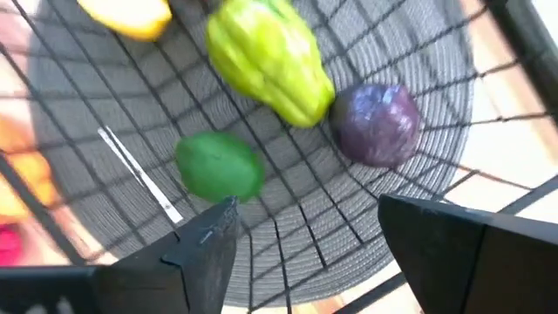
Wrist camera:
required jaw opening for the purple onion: 6.3 cm
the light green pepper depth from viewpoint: 18.5 cm
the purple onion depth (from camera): 19.5 cm
